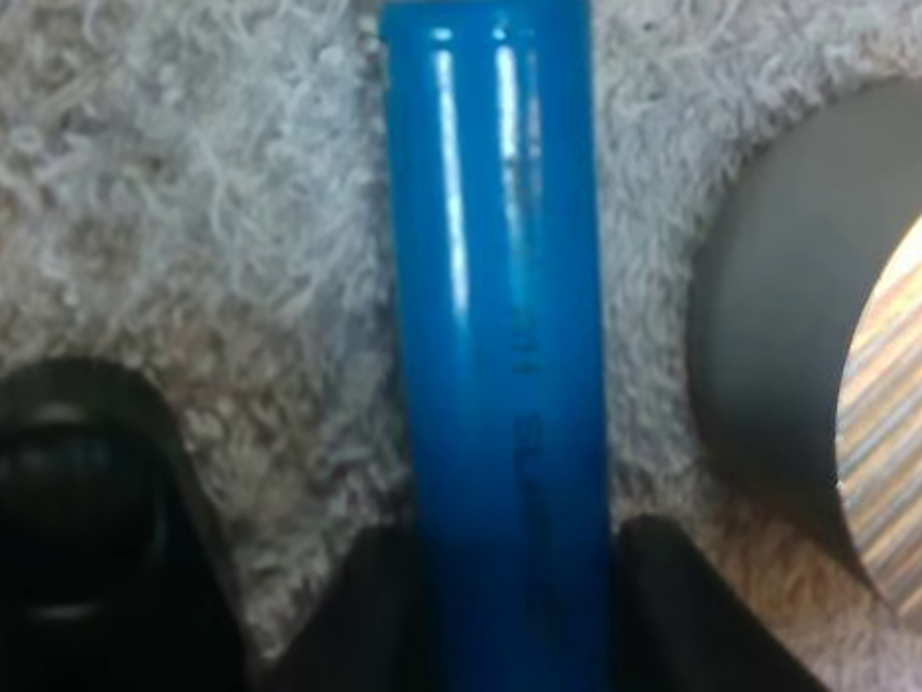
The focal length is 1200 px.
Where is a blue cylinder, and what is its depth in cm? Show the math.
Position in the image: (491, 91)
Opposite edges: (401, 347), (602, 340)
Span in the image = √((602 − 401)² + (347 − 340)²) = 201 px
Actual span ≈ 1.4 cm
Depth = focal length × actual span / span in the image = 1200 × 1.4 / 201 = 8.4 cm
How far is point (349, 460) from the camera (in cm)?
10.5
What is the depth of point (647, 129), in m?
0.106
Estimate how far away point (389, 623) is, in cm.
7.4
